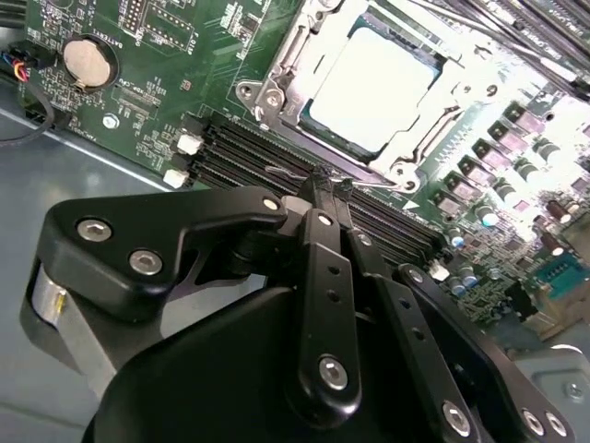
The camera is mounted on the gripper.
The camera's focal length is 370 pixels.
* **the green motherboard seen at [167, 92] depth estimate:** 170mm
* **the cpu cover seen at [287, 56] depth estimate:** 152mm
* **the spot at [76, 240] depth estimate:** 68mm
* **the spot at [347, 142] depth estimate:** 174mm
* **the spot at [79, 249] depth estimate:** 66mm
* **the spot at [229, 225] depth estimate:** 97mm
